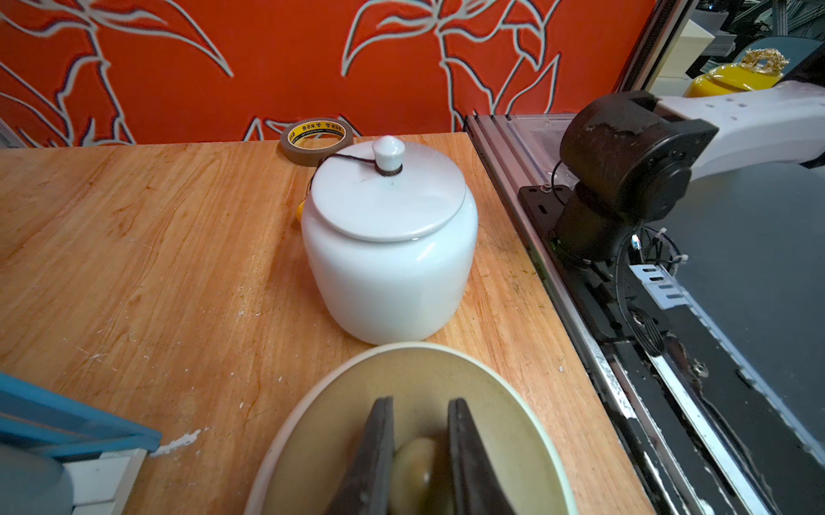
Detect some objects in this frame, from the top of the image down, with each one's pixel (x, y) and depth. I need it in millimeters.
1. tape roll: [291, 137], 426 mm
2. white ceramic jar: [390, 257], 166 mm
3. green oval fruit: [420, 485], 74 mm

